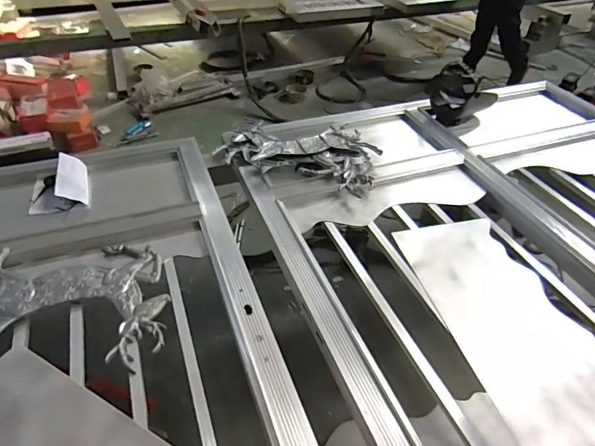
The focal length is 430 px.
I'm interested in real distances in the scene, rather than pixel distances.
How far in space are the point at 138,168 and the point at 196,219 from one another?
0.448m

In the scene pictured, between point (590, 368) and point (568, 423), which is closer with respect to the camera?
point (568, 423)

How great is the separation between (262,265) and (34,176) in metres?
1.002

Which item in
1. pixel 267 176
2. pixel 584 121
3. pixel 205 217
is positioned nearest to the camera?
pixel 205 217

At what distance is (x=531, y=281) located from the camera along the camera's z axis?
3.997 feet

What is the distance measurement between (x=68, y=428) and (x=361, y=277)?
79.3cm

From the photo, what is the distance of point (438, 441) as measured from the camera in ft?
4.693

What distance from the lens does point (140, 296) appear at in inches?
45.01

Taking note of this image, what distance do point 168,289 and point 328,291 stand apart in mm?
455

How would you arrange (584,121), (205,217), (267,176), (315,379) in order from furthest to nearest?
(584,121)
(315,379)
(267,176)
(205,217)

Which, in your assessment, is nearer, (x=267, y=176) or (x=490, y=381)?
(x=490, y=381)

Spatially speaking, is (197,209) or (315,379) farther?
(315,379)

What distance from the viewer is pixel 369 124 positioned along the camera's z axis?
1.838m

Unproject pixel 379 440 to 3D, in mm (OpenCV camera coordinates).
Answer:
(171, 452, 895)

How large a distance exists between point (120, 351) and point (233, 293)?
29.6cm

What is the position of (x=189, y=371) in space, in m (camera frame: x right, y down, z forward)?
(-0.252, 0.345, 1.004)

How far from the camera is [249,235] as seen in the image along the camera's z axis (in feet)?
7.140

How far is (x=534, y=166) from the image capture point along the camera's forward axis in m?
1.623

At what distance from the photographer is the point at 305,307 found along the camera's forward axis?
1.159 metres

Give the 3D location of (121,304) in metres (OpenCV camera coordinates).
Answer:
(-0.453, 0.210, 1.107)

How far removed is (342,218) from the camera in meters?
1.389

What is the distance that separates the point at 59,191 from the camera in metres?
1.381

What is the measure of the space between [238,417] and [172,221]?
0.835 m
